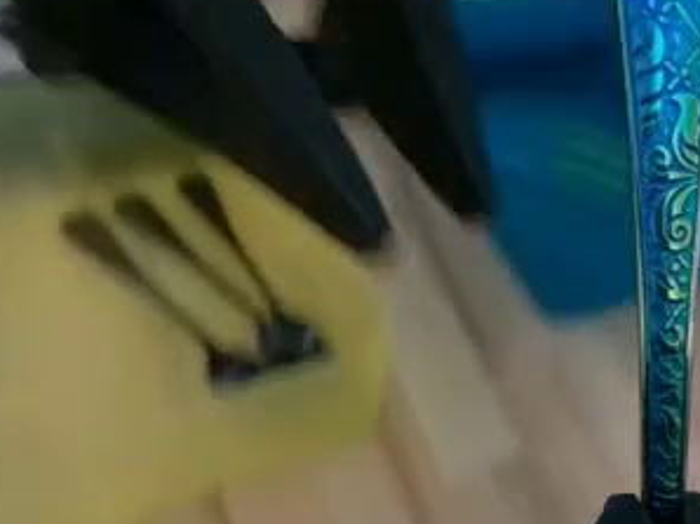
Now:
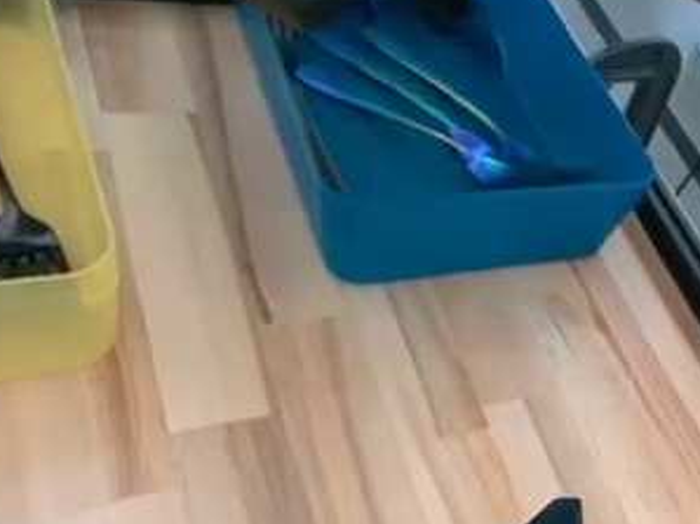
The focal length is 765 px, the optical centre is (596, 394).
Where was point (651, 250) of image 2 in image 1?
out of view
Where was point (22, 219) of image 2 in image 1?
[287, 319]
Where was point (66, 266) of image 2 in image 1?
[330, 353]
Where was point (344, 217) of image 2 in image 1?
[559, 263]
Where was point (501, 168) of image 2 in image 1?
hidden
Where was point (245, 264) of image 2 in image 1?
[470, 324]
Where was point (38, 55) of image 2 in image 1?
hidden
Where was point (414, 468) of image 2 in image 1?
hidden
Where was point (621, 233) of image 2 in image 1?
out of view
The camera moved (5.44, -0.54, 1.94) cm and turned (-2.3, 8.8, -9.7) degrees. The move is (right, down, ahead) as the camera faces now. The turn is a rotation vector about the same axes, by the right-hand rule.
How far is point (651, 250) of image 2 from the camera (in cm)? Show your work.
Match in image 1: out of view, so can't triangulate
Depth by eye ≈ 49.8 cm
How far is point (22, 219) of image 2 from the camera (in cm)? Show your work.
Match in image 1: (287, 319)
Lens distortion: too large to triangulate
Depth by eye ≈ 34.9 cm
